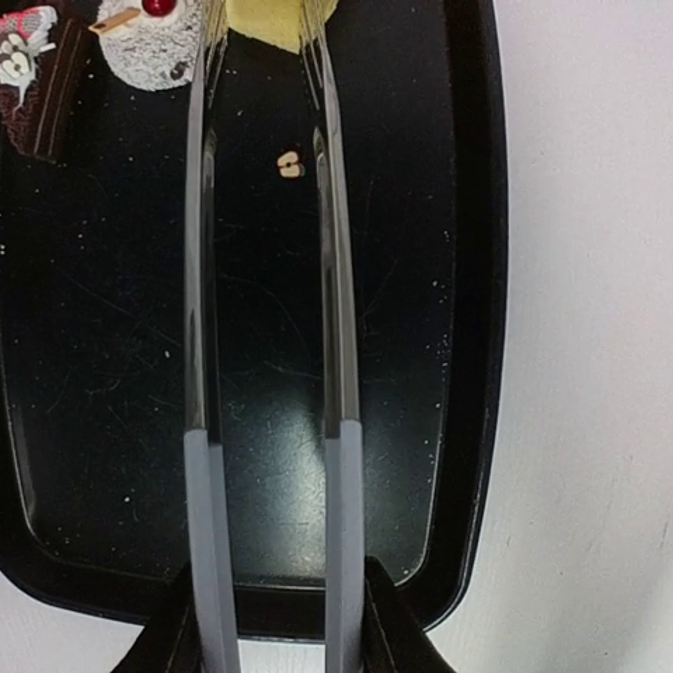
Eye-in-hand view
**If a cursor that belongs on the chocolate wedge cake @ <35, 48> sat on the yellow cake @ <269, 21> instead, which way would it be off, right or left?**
Right

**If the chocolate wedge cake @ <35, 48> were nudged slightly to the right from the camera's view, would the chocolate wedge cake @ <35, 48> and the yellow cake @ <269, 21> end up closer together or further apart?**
Closer together

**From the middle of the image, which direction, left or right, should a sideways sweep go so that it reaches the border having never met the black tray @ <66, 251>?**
Right

